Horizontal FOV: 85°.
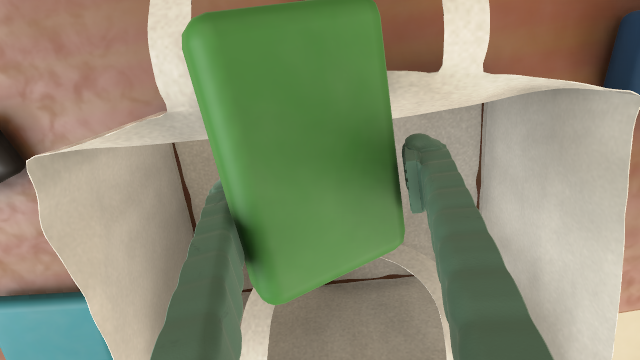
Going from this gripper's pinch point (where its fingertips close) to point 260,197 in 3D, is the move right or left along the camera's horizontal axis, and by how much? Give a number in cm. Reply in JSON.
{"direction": "left", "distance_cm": 3.4}

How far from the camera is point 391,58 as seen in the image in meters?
0.388

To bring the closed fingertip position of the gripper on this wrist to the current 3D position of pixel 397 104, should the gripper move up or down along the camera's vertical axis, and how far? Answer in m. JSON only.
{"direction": "up", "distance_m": 0.056}

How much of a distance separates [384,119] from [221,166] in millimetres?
89

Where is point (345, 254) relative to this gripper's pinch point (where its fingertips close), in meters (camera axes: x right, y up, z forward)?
(0.009, -0.040, -0.038)

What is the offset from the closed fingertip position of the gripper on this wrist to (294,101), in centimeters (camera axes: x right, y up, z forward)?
(-1.8, 3.8, -7.2)

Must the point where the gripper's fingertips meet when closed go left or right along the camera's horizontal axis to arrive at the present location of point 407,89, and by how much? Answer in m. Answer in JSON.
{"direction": "right", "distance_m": 0.053}

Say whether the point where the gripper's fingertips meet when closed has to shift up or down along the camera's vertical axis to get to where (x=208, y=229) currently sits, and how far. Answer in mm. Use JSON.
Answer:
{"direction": "down", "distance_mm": 22}

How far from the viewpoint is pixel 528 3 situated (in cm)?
37.0

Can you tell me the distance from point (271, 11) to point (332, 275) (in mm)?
137

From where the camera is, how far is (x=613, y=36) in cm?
38.2

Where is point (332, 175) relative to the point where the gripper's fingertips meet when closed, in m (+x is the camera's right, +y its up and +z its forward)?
(0.001, 0.004, -0.053)

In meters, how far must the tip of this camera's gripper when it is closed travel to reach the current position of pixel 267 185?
0.075

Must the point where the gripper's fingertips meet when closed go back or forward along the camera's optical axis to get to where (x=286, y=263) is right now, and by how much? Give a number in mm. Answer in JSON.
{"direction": "back", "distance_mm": 55}

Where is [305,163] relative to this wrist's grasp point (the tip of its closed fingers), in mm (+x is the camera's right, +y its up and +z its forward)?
(-13, 10, -62)

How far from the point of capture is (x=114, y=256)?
0.959 ft

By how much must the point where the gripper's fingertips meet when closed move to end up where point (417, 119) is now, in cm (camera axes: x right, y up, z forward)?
(10.8, 7.2, 17.3)

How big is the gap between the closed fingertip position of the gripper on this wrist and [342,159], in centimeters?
5.4

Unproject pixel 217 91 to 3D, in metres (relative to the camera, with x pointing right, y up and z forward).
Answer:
(-0.043, 0.037, 0.147)

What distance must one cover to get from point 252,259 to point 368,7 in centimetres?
13.8
